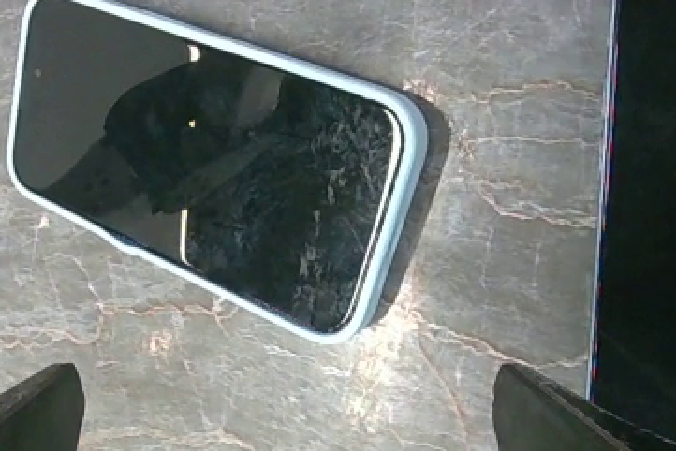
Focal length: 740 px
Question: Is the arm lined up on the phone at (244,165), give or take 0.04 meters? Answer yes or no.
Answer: Yes.

